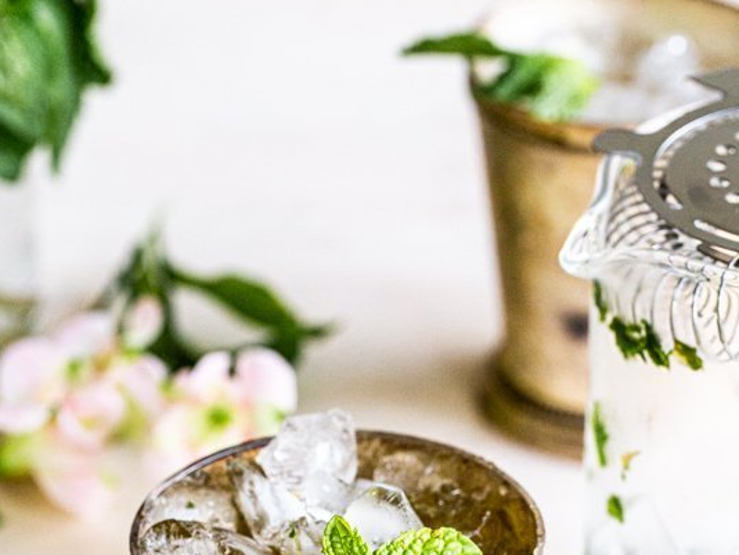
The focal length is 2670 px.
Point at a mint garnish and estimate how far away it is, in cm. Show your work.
Pixel: (521, 75)
Edge pixels: (418, 40), (588, 98)
Span in pixels = √((588 − 418)² + (98 − 40)²) = 180 px
True span ≈ 5.2 cm
Distance = focal length × true span / span in pixels = 2670 × 5.2 / 180 = 77.1 cm
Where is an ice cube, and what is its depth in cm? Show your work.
Pixel: (313, 458)
Edge pixels: (299, 497), (332, 408)
Span in pixels = √((332 − 299)² + (497 − 408)²) = 95 px
True span ≈ 2.1 cm
Distance = focal length × true span / span in pixels = 2670 × 2.1 / 95 = 59.0 cm
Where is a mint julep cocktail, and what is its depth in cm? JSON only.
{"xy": [316, 554], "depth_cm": 57.0}
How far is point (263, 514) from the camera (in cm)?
57.6
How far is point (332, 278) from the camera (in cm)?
89.2
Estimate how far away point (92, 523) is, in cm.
76.5
